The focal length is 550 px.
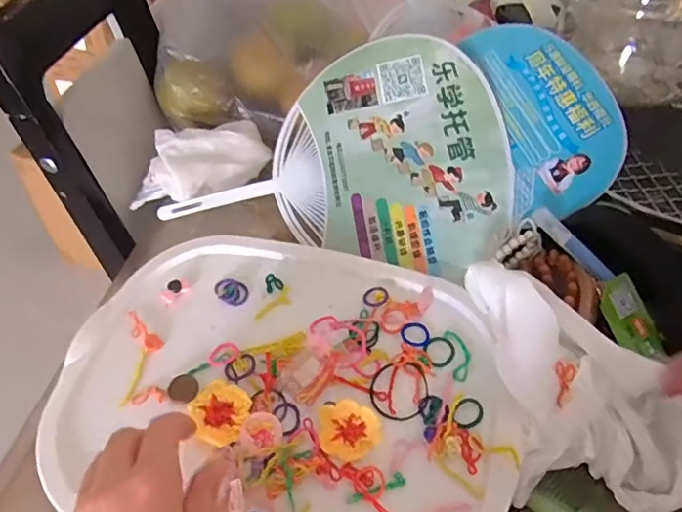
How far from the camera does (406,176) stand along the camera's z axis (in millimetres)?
470

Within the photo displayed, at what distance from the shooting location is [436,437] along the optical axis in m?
0.356

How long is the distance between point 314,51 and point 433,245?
0.241 meters

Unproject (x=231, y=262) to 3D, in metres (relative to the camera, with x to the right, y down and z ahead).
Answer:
(-0.091, 0.005, 0.453)

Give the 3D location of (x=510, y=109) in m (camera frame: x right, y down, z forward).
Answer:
(0.145, -0.125, 0.467)

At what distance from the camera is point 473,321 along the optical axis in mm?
409

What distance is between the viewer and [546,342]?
0.363m

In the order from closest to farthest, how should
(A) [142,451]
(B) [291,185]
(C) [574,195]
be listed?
(A) [142,451]
(C) [574,195]
(B) [291,185]

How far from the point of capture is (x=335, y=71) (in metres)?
0.503

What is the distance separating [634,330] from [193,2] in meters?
0.500

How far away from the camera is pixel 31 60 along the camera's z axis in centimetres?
43.0

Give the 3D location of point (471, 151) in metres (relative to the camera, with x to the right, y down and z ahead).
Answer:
(0.111, -0.088, 0.465)

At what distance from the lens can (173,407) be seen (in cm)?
37.3

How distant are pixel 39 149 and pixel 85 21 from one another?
0.419 feet

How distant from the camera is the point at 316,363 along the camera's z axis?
1.267ft

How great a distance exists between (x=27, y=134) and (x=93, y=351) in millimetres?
192

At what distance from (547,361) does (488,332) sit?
0.169 ft

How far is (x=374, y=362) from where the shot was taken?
39.6cm

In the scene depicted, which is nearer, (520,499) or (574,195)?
(520,499)

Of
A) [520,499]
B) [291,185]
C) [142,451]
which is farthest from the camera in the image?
[291,185]

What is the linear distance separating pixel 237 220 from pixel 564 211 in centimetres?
29.0

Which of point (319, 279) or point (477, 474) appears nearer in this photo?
point (477, 474)

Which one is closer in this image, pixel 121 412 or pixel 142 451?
pixel 142 451
